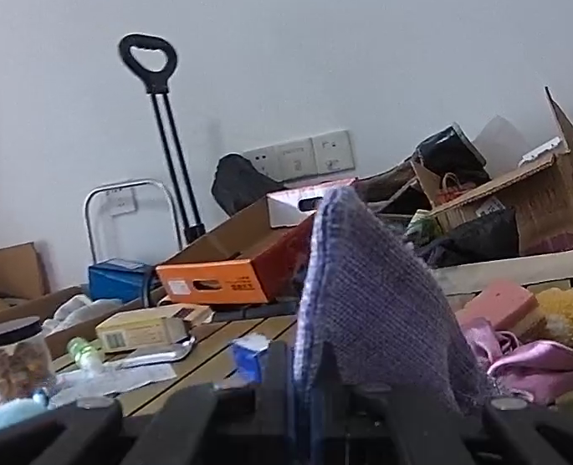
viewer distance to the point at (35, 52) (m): 1.7
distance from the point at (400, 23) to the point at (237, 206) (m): 0.5
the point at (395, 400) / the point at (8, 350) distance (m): 0.7
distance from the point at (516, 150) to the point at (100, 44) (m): 1.1
